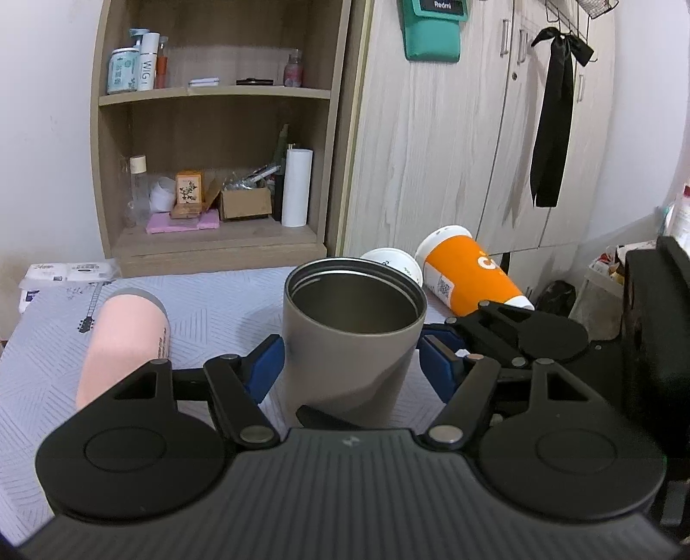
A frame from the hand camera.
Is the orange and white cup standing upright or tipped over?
The orange and white cup is tipped over on its side.
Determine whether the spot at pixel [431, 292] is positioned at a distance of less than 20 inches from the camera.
Yes.
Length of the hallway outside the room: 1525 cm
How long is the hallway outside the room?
The hallway outside the room is 1525 cm long.
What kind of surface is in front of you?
It is a table covered with a light, patterned cloth.
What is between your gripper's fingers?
A grey metal-lined tumbler
